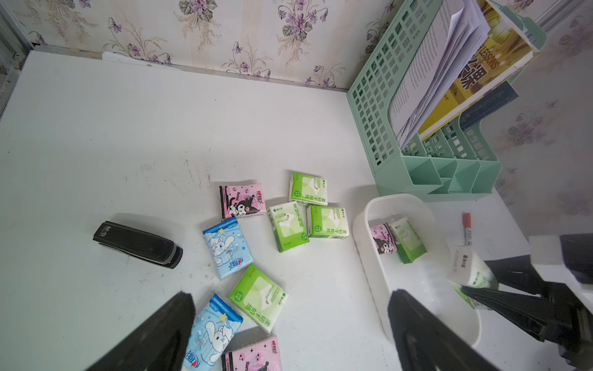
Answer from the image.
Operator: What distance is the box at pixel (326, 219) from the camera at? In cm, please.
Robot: About 38.1 cm from the camera.
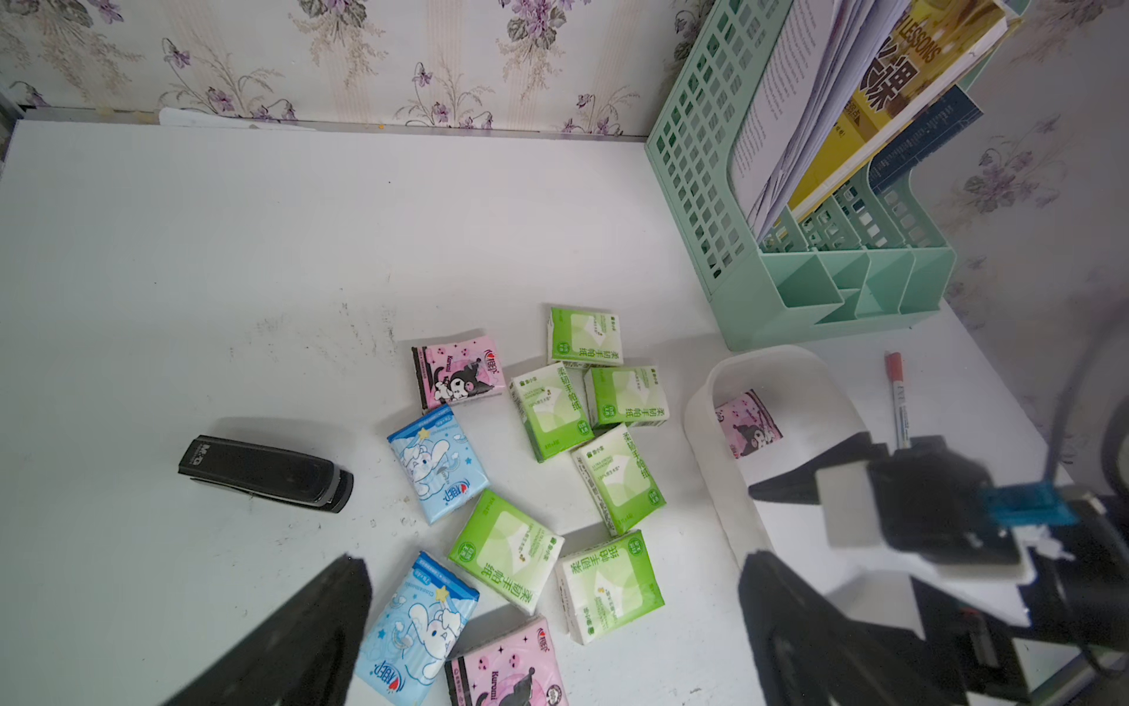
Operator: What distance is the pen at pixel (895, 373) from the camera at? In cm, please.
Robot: About 51.2 cm from the camera.
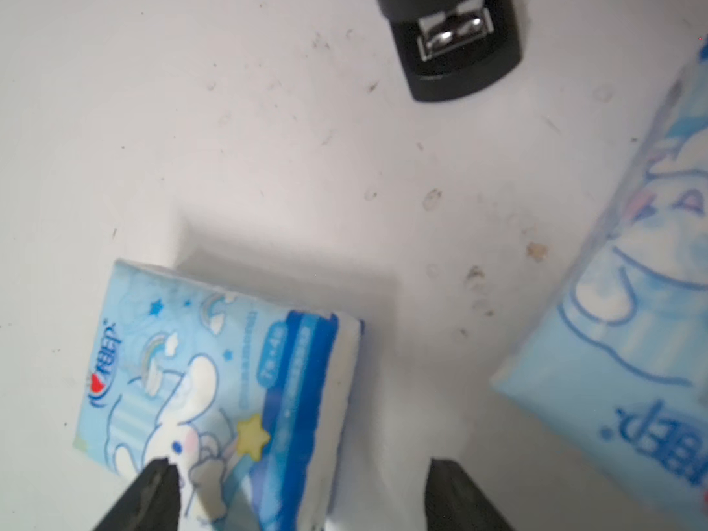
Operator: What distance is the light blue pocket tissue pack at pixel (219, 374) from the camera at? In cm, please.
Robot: About 10.3 cm from the camera.
